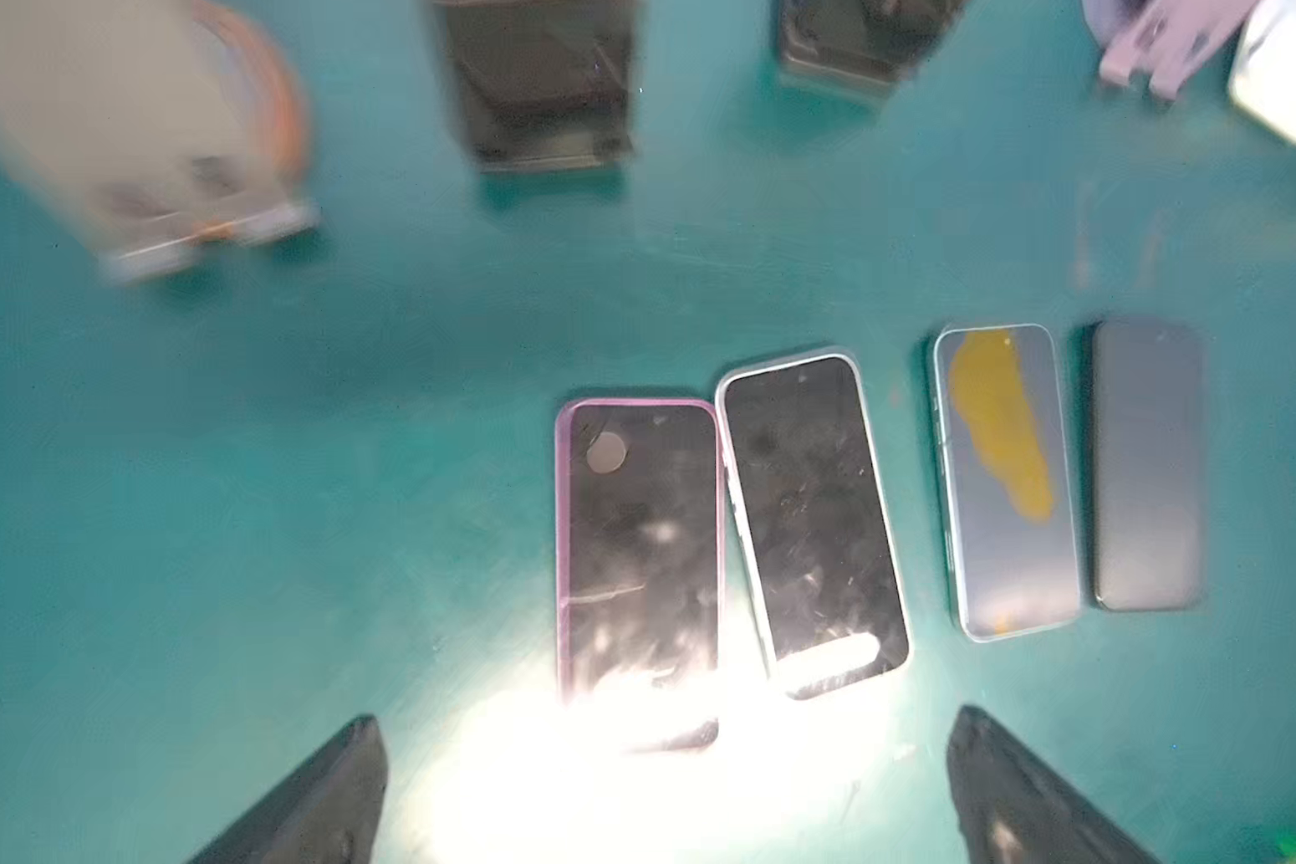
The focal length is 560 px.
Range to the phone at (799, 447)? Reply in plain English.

The phone at (799, 447) lies at roughly 25.9 cm from the camera.

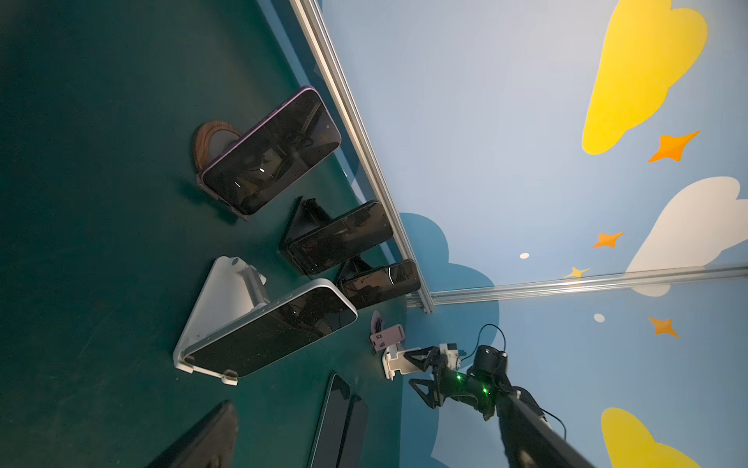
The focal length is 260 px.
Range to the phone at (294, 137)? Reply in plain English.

The phone at (294, 137) lies at roughly 26.4 cm from the camera.

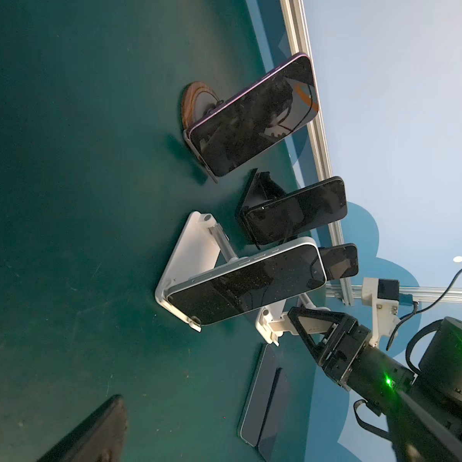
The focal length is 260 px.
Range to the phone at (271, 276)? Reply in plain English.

The phone at (271, 276) lies at roughly 23.8 cm from the camera.

